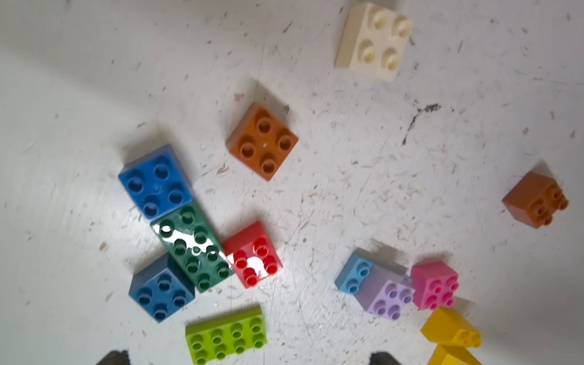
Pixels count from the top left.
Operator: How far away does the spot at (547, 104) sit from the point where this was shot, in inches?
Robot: Somewhere near 10.2 inches.
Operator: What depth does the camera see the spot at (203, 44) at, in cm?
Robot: The depth is 16.0 centimetres.
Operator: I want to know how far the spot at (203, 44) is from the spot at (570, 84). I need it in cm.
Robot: Roughly 27.9 centimetres in a straight line.
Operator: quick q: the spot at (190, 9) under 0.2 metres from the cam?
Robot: yes
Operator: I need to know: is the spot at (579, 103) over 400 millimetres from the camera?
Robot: no
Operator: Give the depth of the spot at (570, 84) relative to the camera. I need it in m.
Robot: It's about 0.261 metres away.
